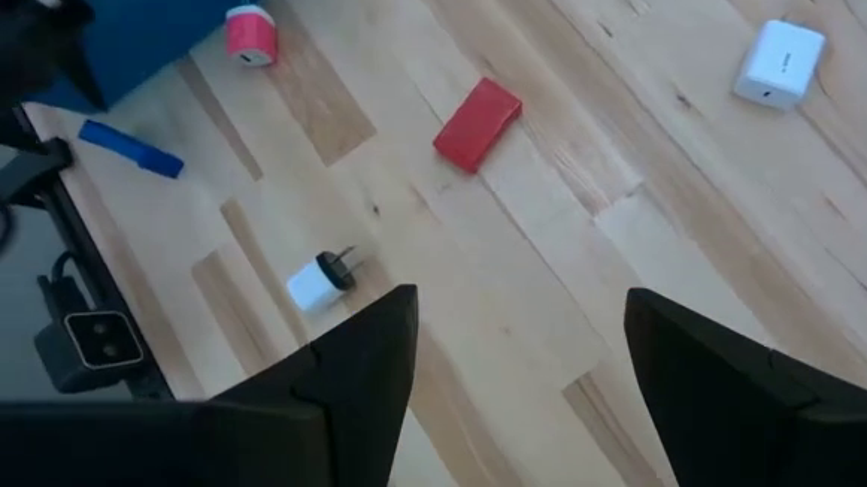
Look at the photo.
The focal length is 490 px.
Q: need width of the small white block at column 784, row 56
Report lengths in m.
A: 0.040m
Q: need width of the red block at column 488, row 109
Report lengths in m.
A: 0.034m
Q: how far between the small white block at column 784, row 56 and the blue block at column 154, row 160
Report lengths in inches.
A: 17.6in
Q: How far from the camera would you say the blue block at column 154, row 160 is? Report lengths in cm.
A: 35.6cm
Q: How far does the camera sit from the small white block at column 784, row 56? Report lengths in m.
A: 0.312m
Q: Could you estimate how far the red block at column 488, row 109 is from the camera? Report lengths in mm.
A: 341mm
